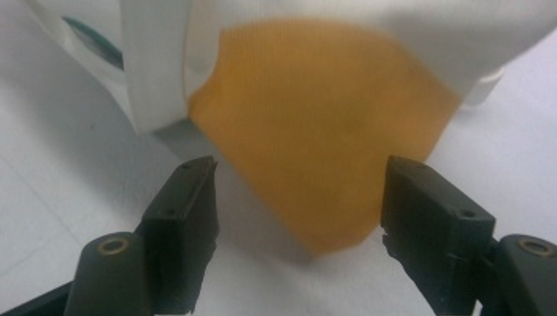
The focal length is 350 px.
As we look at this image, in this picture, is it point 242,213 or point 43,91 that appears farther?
point 43,91

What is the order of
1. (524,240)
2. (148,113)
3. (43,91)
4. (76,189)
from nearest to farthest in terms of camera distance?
1. (524,240)
2. (148,113)
3. (76,189)
4. (43,91)

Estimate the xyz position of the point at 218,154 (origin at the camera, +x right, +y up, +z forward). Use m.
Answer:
(-0.033, 0.002, 0.190)

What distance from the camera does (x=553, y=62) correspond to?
0.277m

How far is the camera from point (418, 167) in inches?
3.67

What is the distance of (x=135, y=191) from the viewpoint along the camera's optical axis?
0.564 ft

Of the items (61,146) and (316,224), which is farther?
(61,146)

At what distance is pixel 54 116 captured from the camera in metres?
0.200

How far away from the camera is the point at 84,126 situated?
197mm

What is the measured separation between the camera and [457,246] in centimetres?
7.0

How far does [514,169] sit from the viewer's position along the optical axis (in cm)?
20.1

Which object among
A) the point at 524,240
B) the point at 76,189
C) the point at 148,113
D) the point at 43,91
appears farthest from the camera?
the point at 43,91

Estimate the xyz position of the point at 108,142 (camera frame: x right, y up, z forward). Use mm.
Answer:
(-95, 9, 191)

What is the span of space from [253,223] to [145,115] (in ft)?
0.228

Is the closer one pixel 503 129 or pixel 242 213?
pixel 242 213

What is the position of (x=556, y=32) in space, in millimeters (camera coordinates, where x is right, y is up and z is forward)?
(244, 110, 310)

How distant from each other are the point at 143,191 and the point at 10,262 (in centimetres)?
6.2

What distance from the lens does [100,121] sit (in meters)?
0.200

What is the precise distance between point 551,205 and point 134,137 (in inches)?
9.09

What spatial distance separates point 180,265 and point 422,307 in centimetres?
12.0

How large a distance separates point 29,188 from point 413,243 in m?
0.178

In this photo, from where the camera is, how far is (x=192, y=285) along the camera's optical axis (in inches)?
2.96

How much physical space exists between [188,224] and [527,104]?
26.0 cm
